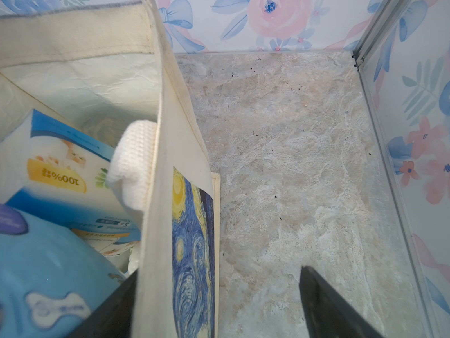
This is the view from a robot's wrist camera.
Give the fingertip-relative position of the pack at (58,146), gripper frame. (in centimetres) Answer: left by 11.6 centimeters, up by 4.4 centimeters, forward by 5.7 centimeters
I need to center on the bag at (66,43). Shift left or right? Answer: left
Compute the distance along the gripper's forward axis from the finger tips to the bag at (66,43). (in centimetres) Answer: 9.6 centimeters
